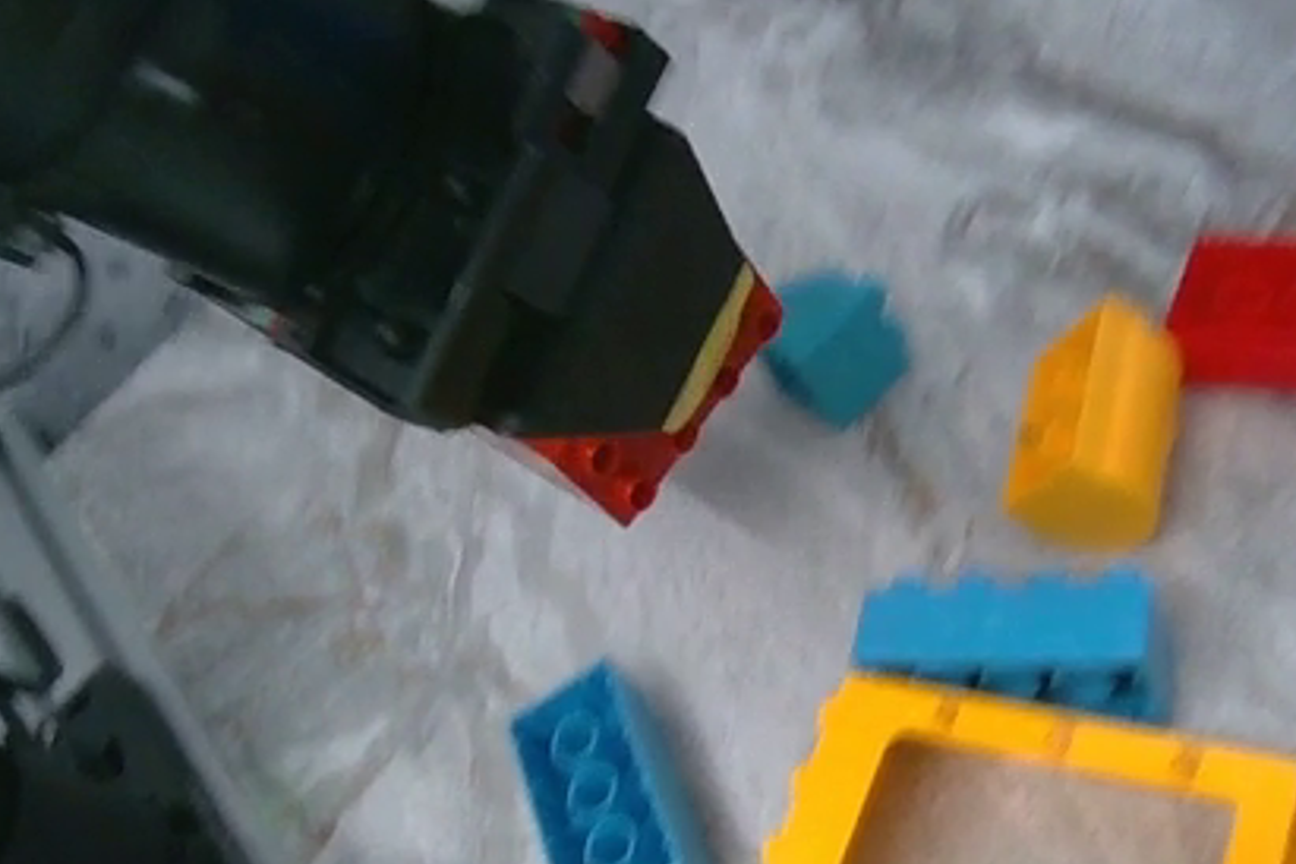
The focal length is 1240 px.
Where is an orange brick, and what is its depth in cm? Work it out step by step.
Location: (1095, 417)
Edges: (1075, 547), (1121, 296)
Span in pixels = sqrt((1121 - 1075)^2 + (547 - 296)^2) = 255 px
Real span ≈ 5.8 cm
Depth = focal length * real span / span in pixels = 1240 * 5.8 / 255 = 28.2 cm
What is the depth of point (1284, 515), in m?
0.279
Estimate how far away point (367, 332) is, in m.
0.183
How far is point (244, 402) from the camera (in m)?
0.479
